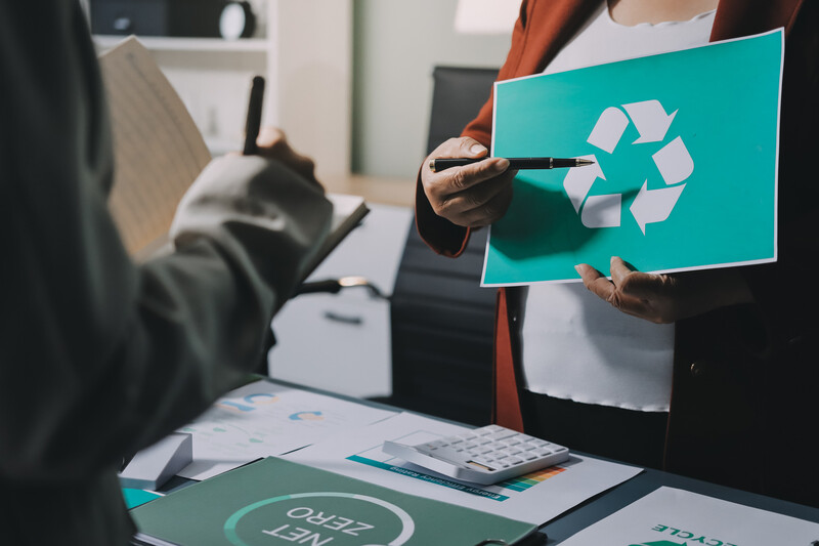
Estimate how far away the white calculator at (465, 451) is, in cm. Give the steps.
Edges: (383, 445), (569, 454)
True span ~ 22.2 cm
Apparent span = sqrt((569 - 383)**2 + (454 - 445)**2) = 186 px
Focal length ~ 800 px
Depth = focal length * true span / apparent span = 800 * 22.2 / 186 = 95.5 cm
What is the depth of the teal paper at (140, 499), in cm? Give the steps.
Edges: (126, 505), (161, 493)
True span ~ 4.0 cm
Apparent span = sqrt((161 - 126)**2 + (505 - 493)**2) = 37 px
Depth = focal length * true span / apparent span = 800 * 4.0 / 37 = 86.5 cm
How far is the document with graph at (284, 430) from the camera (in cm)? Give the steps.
Edges: (184, 477), (388, 410)
True span ~ 29.7 cm
Apparent span = sqrt((388 - 184)**2 + (477 - 410)**2) = 215 px
Depth = focal length * true span / apparent span = 800 * 29.7 / 215 = 110.5 cm
